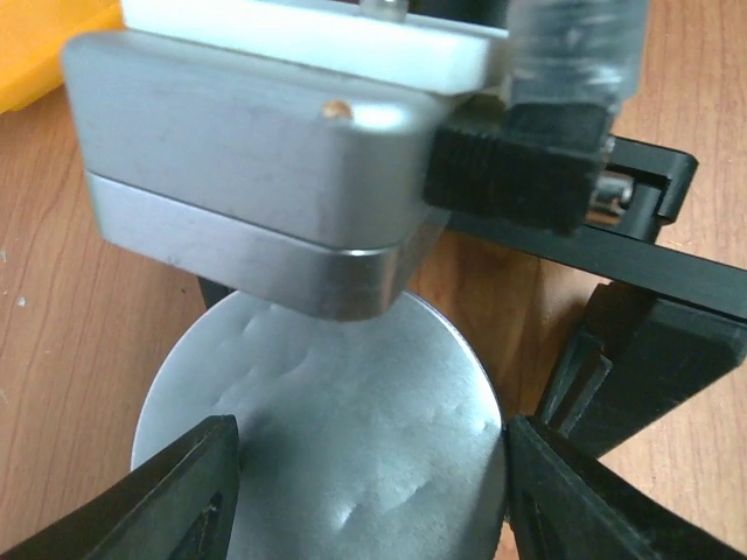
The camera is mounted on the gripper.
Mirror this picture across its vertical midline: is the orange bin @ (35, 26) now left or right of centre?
right
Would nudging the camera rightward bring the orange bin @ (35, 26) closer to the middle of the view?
no
